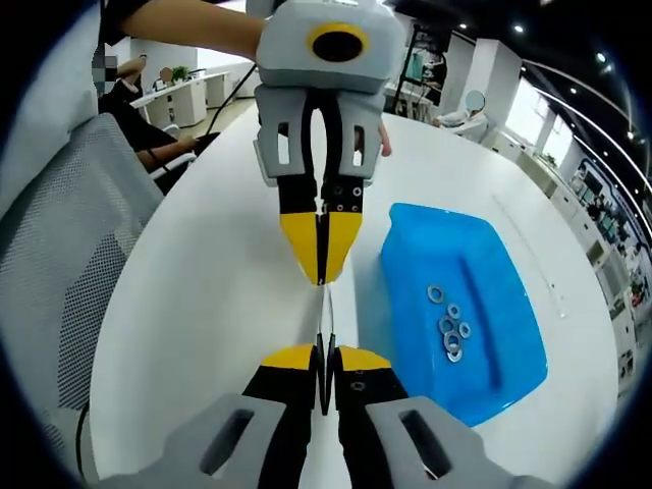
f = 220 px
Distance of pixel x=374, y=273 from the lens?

7.3 inches

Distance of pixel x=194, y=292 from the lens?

5.8 inches

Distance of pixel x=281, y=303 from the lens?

6.1 inches

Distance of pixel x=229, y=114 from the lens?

105.9 inches

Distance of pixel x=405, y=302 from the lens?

5.4 inches

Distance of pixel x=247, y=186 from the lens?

9.5 inches

